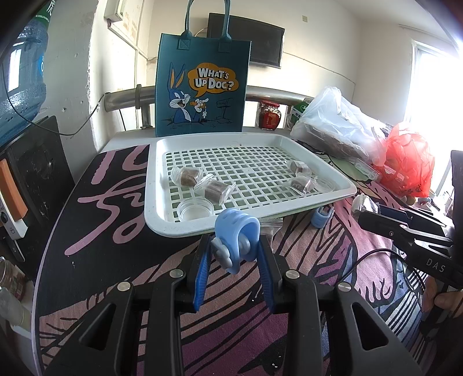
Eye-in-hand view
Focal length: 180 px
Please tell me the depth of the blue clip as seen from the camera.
0.099 m.

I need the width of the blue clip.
0.027 m.

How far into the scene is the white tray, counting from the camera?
0.232 m.

